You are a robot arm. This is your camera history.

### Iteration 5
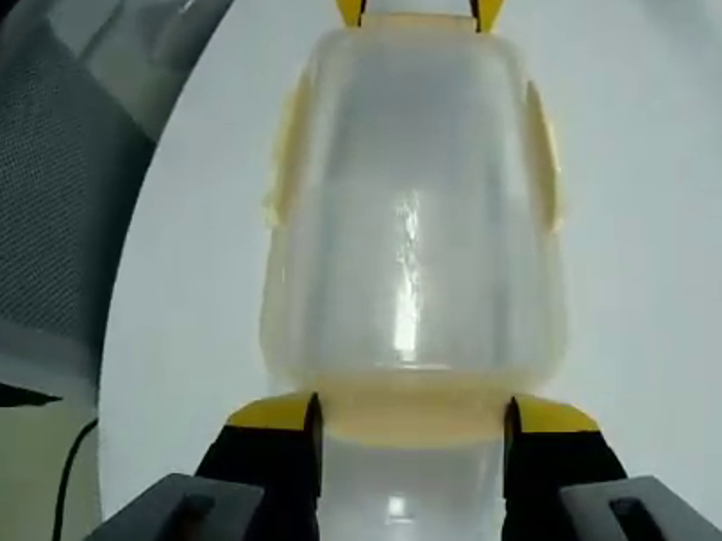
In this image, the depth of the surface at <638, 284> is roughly 20 cm.

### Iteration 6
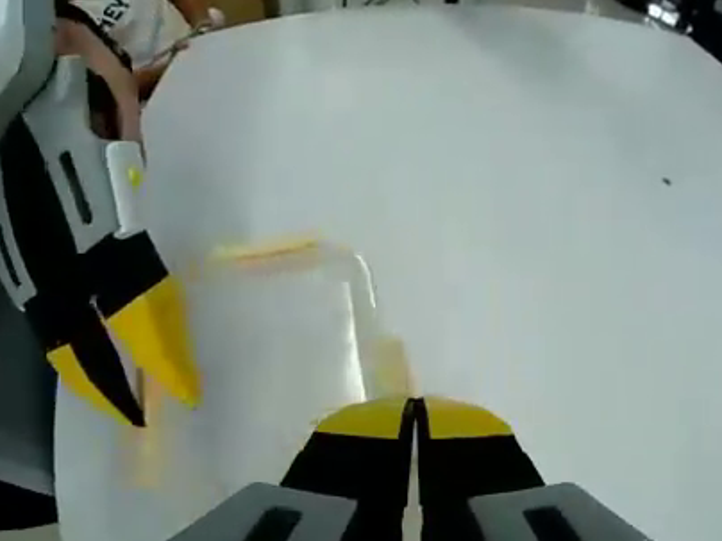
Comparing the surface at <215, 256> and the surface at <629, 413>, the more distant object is the surface at <215, 256>.
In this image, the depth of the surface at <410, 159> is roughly 32 cm.
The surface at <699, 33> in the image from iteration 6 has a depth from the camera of 217 cm.
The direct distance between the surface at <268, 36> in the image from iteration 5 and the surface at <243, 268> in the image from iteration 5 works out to 22 cm.
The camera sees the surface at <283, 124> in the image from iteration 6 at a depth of 36 cm.
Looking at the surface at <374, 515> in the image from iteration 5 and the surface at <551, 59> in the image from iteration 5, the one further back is the surface at <551, 59> in the image from iteration 5.
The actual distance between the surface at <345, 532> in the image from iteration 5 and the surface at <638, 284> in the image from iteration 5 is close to 23 cm.
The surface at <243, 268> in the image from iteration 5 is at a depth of 23 cm.
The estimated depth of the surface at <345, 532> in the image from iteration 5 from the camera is 18 cm.
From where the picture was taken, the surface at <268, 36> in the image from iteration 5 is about 29 cm away.
